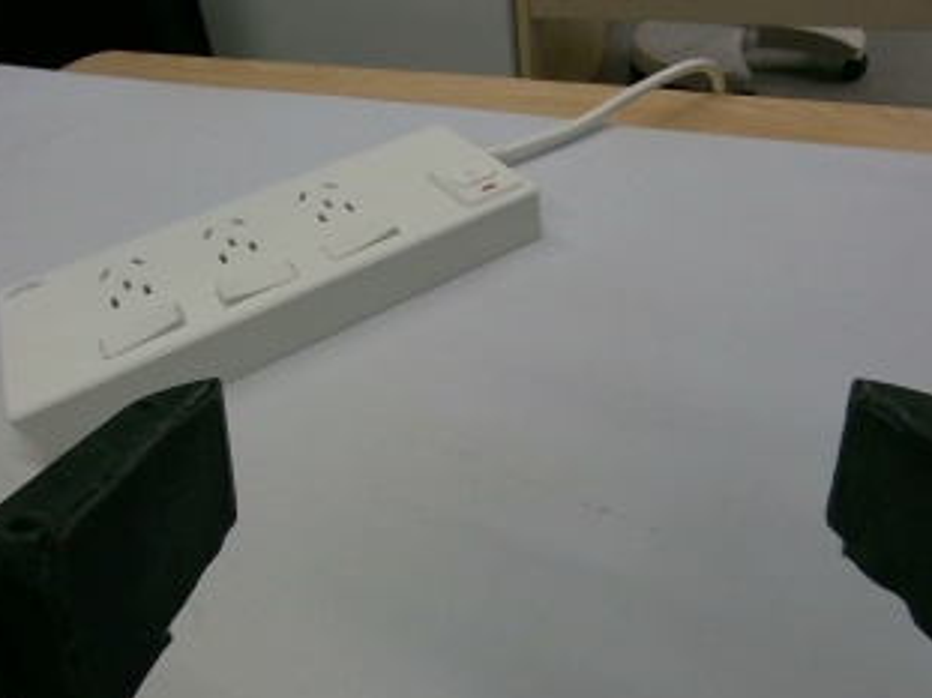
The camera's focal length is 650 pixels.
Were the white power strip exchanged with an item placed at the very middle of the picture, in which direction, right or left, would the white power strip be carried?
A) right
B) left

A

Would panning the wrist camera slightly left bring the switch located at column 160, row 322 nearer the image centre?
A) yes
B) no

A

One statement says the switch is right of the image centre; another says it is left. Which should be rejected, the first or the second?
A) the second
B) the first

B

